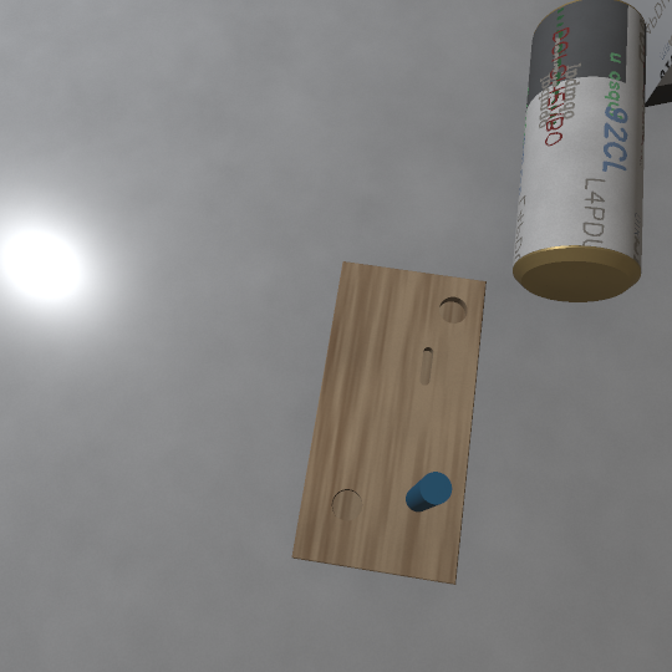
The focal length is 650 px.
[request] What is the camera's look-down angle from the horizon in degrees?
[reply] 73
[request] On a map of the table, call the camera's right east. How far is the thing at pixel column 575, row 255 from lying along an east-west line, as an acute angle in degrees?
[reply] 81
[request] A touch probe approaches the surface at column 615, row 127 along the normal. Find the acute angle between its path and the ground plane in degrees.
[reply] 77
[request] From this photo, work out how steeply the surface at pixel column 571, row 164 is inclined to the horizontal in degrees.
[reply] 24
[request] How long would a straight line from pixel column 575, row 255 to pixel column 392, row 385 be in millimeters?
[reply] 94
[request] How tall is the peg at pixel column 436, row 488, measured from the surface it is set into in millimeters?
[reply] 65
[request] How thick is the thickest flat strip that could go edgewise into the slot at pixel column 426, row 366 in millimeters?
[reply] 4
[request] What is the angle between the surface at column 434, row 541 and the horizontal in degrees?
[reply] 0
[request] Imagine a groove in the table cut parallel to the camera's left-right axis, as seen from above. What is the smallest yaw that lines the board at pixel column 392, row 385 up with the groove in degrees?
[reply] 81
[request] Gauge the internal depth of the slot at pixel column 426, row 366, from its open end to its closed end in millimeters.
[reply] 6
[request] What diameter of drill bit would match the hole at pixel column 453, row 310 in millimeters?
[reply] 13
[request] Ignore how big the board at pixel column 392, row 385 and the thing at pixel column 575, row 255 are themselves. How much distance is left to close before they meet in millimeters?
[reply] 13
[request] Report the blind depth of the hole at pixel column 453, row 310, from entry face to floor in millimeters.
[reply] 6
